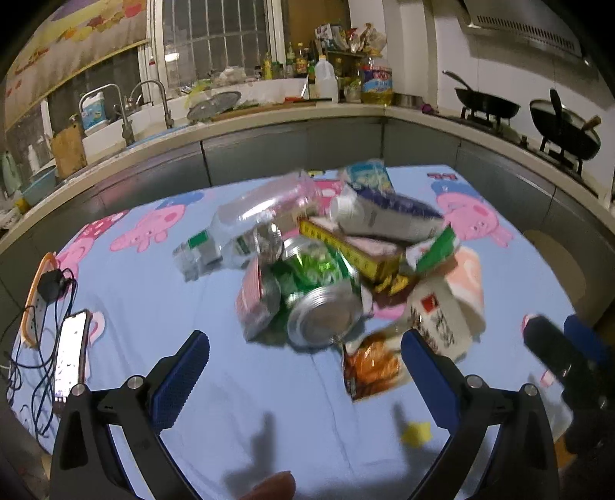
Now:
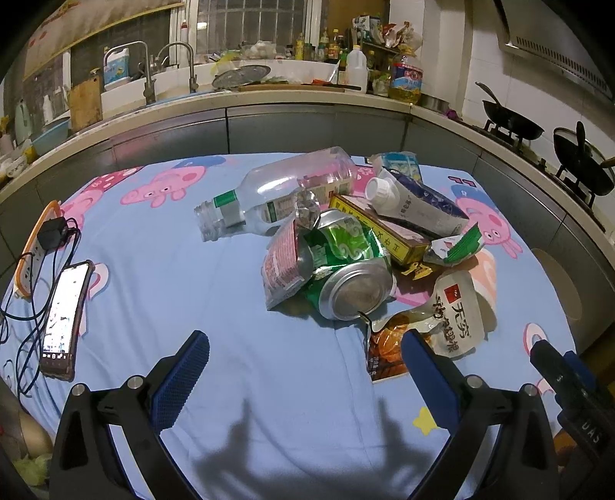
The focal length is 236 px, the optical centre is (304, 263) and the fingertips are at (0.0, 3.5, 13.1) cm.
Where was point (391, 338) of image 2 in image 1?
[368, 358]
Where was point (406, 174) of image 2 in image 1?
[372, 184]
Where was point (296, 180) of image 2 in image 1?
[262, 211]
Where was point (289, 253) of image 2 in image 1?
[254, 288]
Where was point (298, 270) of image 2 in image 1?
[266, 303]
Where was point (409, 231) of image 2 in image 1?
[381, 244]
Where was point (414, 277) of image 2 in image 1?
[390, 290]
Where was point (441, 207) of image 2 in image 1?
[411, 213]
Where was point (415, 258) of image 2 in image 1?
[389, 271]
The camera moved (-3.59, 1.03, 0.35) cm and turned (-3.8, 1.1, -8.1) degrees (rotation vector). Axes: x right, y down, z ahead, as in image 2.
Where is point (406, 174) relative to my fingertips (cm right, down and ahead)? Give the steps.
In image 1: (372, 184)
Lens distortion: too large to triangulate
Depth ≈ 28.6 cm
Right of the camera ≈ 14.1 cm
Down from the camera ≈ -12.4 cm
From the fingertips = (right, down, depth) - fingertips = (14.1, -12.4, 28.6) - (0.0, 3.5, 13.1) = (14.1, -15.9, 15.5) cm
Between the fingers? no
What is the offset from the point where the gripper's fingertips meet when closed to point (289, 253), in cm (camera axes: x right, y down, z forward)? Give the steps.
In image 1: (254, 288)
Lens distortion: small
Without the rotation = (254, 288) rotated by (3.8, -1.1, 8.1) degrees = (248, 265)
Disparity in x = 248 - 289 = -41 px
Pixels from centre = 248 - 304 = -56 px
Depth = (focal length · move right - pixels from centre · move ahead) / disparity = (236 · (-3.59) - (-56) · 0.35) / (-41) = (-847.24 - (-19.6)) / (-41) = -827.64 / (-41) = 20.2 cm
Right of the camera = (x - centre x) · depth / focal length = (289 - 304) · 20.2 / 236 = -1.3 cm
Down from the camera = (y - centre y) · depth / focal length = (253 - 263) · 20.2 / 236 = -0.9 cm
From the fingertips = (right, down, depth) - fingertips = (-1.3, -0.9, 20.2) - (0.0, 3.5, 13.1) = (-1.3, -4.4, 7.1) cm
Between the fingers? no
